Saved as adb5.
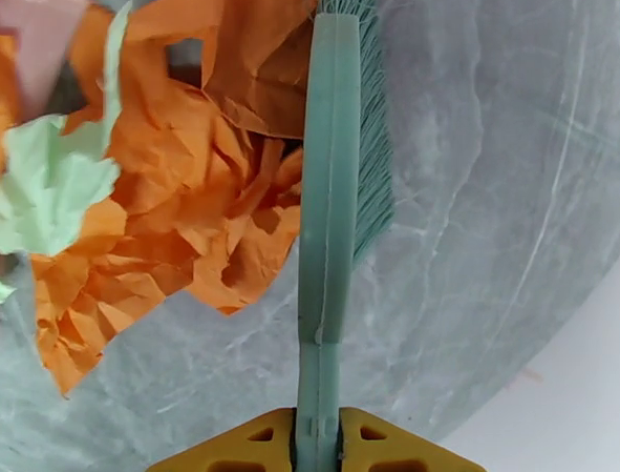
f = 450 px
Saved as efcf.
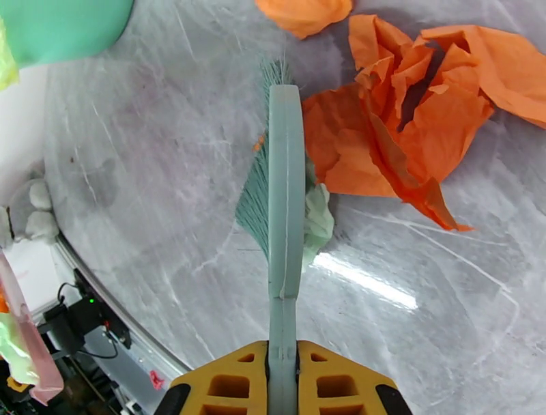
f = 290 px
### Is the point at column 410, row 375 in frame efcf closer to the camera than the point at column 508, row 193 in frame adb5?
Yes.

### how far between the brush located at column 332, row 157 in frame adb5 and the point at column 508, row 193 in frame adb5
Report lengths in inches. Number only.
8

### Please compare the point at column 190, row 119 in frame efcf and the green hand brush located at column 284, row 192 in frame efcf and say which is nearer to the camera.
green hand brush located at column 284, row 192 in frame efcf

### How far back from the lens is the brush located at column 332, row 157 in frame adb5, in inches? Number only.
3

